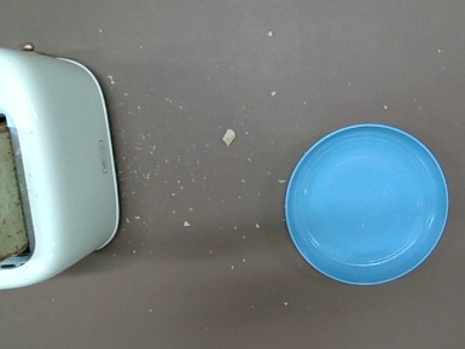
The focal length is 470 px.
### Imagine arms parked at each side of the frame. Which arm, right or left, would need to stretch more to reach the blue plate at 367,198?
Left.

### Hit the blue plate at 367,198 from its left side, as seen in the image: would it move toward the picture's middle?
No.

